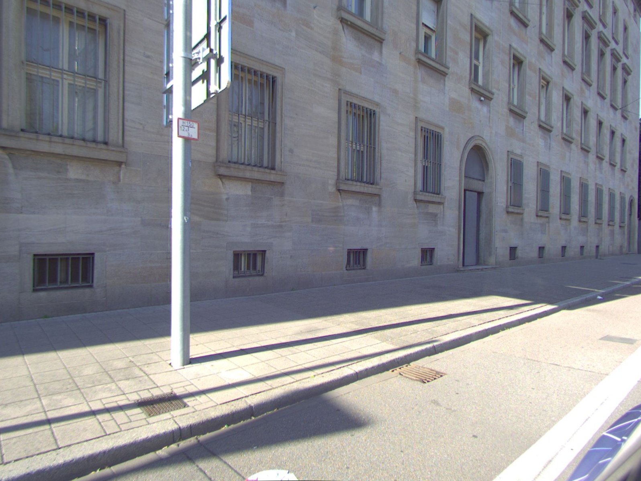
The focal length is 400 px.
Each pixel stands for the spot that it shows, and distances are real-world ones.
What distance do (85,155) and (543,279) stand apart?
12.7 metres

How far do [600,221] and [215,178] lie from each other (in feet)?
88.7

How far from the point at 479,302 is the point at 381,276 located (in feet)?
10.2

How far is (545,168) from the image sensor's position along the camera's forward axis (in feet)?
63.3

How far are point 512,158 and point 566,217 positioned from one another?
24.0 feet

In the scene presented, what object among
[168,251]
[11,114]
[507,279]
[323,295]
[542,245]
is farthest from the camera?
[542,245]

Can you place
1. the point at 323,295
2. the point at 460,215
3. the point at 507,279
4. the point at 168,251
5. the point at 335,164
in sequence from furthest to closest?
1. the point at 460,215
2. the point at 507,279
3. the point at 335,164
4. the point at 323,295
5. the point at 168,251

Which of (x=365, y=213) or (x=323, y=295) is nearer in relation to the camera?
(x=323, y=295)

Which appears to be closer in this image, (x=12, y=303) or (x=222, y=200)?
(x=12, y=303)

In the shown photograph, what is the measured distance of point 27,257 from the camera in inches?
215

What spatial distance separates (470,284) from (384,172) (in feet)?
12.1

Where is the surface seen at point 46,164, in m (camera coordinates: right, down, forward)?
(-4.02, -1.07, 5.59)

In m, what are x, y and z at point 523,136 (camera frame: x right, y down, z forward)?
(8.65, -4.28, 17.57)

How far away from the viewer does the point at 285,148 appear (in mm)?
8680

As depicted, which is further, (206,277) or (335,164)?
(335,164)

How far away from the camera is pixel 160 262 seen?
268 inches

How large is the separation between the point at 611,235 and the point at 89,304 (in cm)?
3206

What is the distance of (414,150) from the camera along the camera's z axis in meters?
12.1

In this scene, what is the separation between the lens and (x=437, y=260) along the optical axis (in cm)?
1306

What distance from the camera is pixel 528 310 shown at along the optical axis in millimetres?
8010

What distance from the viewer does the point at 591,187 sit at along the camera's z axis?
79.9 feet

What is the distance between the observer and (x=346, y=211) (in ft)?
33.0

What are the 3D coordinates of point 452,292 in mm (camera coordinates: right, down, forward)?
(3053, 1169, 9456)
